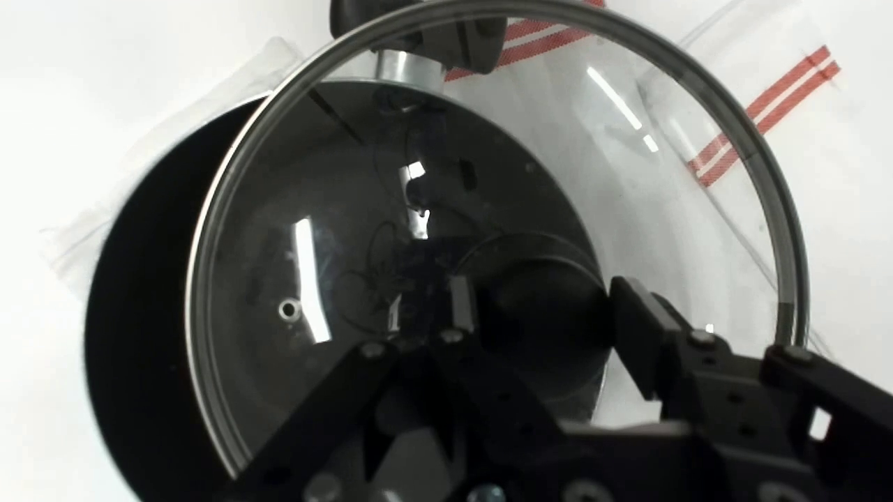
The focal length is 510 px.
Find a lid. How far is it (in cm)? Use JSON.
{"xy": [416, 171], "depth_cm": 21.7}
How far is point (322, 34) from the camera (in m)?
0.325
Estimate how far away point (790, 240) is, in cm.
21.5
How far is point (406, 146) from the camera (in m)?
0.217
